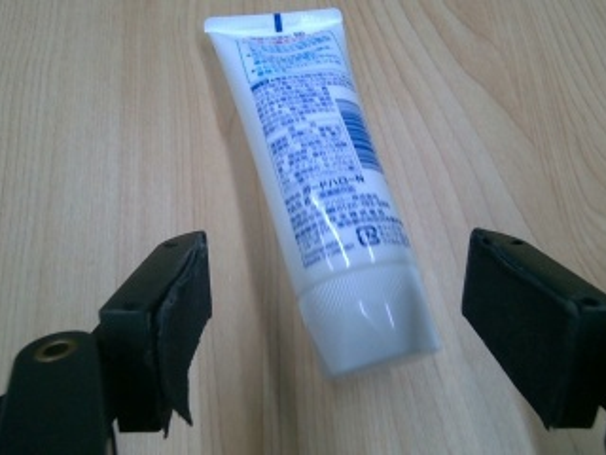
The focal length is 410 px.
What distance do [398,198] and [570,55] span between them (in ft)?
0.410

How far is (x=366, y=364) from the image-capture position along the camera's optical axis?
0.123 meters

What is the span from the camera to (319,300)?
0.125 meters

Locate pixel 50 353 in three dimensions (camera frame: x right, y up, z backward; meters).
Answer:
(-0.039, -0.020, -0.063)

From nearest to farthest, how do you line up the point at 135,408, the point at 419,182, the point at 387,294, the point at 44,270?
the point at 135,408
the point at 387,294
the point at 44,270
the point at 419,182

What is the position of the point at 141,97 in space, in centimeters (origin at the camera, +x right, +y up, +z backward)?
(-6.8, 5.5, -17.3)

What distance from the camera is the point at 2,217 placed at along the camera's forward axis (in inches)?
5.92

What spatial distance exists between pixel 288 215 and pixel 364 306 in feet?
0.124

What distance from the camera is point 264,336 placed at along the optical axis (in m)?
0.144

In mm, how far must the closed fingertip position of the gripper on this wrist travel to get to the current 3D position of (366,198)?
28

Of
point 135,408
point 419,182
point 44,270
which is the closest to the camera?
point 135,408

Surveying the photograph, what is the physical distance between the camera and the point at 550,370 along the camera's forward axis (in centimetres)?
7.2

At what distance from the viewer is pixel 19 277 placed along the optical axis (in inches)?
5.64

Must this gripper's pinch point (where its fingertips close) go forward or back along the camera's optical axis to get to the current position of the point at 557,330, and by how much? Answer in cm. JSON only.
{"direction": "back", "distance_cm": 4.3}

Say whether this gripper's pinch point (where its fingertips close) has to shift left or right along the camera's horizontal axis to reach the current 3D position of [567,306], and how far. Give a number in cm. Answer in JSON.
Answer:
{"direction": "right", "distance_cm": 3.5}

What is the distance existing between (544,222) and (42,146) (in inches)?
8.07

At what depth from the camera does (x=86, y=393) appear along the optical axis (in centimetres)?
5.4

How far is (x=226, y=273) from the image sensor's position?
0.150 metres

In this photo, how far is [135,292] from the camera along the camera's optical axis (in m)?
0.069

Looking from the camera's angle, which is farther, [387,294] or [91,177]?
[91,177]

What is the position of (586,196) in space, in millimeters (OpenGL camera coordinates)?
(122, 13, -176)

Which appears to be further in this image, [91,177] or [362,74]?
[362,74]

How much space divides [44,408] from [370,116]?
159 mm

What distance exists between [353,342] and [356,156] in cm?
6.0

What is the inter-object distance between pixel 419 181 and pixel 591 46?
12.7 cm

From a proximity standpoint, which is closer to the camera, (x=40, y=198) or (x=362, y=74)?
(x=40, y=198)

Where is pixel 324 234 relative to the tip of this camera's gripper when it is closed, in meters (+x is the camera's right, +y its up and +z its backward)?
(-0.002, 0.004, -0.016)
